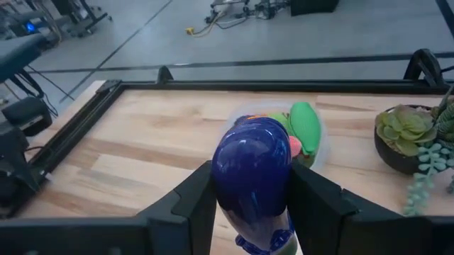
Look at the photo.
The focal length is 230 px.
Q1. Is the glossy purple eggplant at (253, 179) at a distance of less than 3.6 centimeters from the tips of the gripper fingers?
A1. yes

